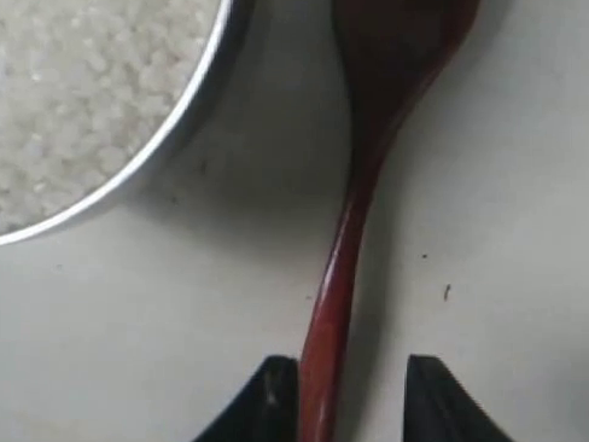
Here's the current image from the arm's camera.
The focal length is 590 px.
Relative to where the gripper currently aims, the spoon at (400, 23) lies 13 millimetres right and 70 millimetres up.
